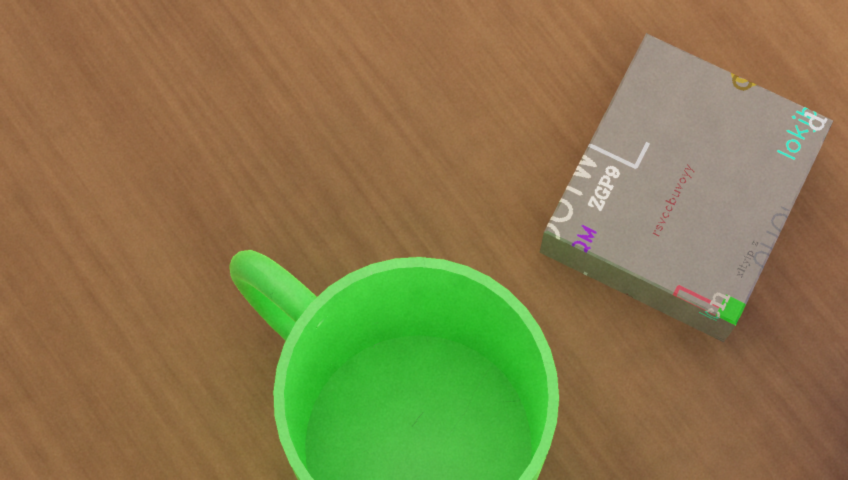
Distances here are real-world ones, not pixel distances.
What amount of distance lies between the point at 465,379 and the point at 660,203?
89mm

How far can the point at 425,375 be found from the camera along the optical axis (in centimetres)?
61.0

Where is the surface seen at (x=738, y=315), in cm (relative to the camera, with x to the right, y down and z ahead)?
(10.4, 2.5, 59.1)

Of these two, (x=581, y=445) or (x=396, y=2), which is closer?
(x=581, y=445)

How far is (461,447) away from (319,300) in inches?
4.10

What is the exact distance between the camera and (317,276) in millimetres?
624

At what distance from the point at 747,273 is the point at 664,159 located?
0.157 ft

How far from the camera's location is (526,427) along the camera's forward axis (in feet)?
1.98

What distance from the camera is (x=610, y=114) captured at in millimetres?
611

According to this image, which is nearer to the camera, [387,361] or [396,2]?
[387,361]

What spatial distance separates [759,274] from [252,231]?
176 mm

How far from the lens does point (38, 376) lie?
2.015ft

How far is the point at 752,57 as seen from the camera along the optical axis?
645 millimetres

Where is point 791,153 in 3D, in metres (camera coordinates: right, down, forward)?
(0.125, -0.029, 0.607)

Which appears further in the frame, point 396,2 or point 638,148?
point 396,2

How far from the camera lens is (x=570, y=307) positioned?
24.42 inches

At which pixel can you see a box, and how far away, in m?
[685,187], 0.603 m

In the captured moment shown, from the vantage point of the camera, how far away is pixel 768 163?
0.61 m
